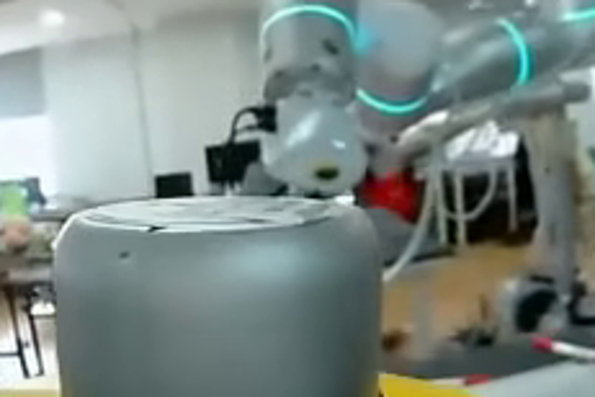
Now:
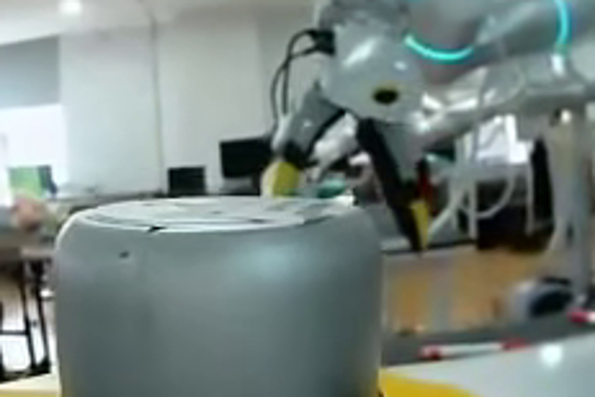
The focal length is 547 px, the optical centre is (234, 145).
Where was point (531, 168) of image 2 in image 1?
[513, 164]
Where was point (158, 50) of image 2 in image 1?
[140, 57]
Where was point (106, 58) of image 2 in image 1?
[89, 67]
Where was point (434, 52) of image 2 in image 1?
[386, 106]
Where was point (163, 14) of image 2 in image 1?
[144, 21]
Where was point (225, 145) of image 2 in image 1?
[210, 151]
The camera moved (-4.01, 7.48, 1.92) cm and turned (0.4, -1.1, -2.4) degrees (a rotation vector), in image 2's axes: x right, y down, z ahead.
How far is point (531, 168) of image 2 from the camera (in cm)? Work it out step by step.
In image 1: (513, 164)
Lens distortion: too large to triangulate
Depth ≈ 404.7 cm
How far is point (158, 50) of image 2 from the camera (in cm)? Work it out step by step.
In image 1: (140, 57)
Lens distortion: small
With the camera's turn undone = (140, 57) rotated by (-0.4, 1.1, 2.4) degrees = (155, 58)
Disparity in y = 58 - 50 = 8 px, too small to triangulate
Depth ≈ 486.4 cm
